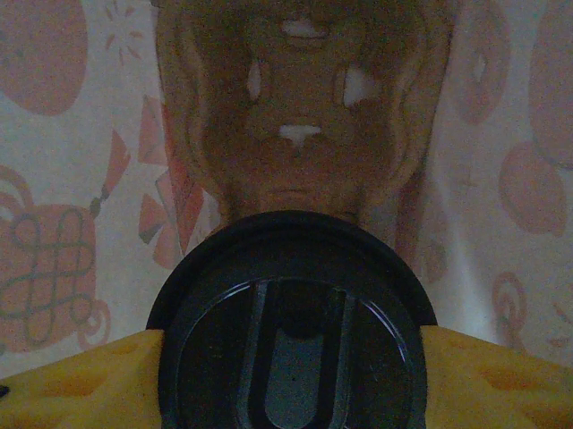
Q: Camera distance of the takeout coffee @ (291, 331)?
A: Approx. 85 mm
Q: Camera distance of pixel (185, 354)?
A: Approx. 82 mm
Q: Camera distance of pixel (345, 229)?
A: Approx. 96 mm
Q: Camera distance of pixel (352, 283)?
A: Approx. 83 mm
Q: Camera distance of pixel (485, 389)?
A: Approx. 62 mm
